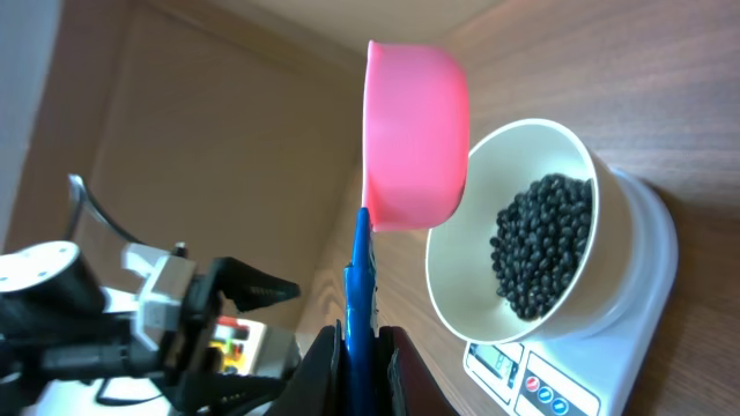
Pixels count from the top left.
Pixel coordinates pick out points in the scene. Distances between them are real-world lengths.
If I drew a straight line from pixel (575, 358) to pixel (549, 205), how long would it be?
Answer: I'd say 11.4 cm.
camera to pixel (103, 266) distance pls
Answer: It's about 89.6 cm away.
Tell me the distance from the viewpoint to pixel (575, 358).
Answer: Maybe 27.0 cm.
Please report the distance between the lens and pixel (549, 205).
Answer: Around 29.2 cm.
